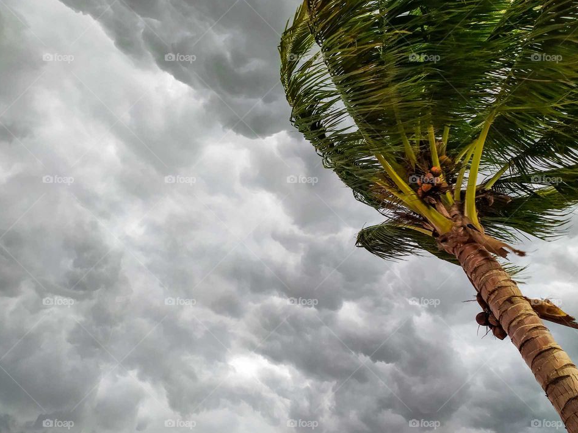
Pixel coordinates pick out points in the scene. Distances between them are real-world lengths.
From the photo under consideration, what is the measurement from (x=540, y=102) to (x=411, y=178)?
5.07ft

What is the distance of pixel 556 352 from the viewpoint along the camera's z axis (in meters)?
2.96

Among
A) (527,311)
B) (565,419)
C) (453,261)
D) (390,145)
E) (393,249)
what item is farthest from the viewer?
(393,249)

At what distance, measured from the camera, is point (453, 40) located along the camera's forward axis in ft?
13.4

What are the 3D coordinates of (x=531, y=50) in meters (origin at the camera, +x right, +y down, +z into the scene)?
(2.25, -1.54, 3.31)

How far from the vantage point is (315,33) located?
376cm

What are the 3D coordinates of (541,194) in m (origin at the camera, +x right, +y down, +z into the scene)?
(4.08, -0.35, 5.75)

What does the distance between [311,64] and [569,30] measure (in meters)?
2.37

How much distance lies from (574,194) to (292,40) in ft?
15.1

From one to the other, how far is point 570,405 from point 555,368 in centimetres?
27

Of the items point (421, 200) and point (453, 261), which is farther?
point (453, 261)

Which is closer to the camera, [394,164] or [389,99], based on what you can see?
[389,99]

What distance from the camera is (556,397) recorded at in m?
2.79

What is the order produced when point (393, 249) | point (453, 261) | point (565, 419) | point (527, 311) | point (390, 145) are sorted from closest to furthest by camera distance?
1. point (565, 419)
2. point (527, 311)
3. point (390, 145)
4. point (453, 261)
5. point (393, 249)

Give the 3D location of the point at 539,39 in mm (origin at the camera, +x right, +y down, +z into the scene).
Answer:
(2250, -1589, 3204)

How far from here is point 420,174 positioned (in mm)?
4623

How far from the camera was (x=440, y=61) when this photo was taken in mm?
4117

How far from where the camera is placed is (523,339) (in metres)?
3.11

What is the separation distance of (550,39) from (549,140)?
1.79m

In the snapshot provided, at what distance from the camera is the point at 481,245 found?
3826 mm

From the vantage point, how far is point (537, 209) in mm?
5803

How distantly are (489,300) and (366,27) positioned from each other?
301cm

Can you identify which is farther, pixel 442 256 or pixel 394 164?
pixel 442 256
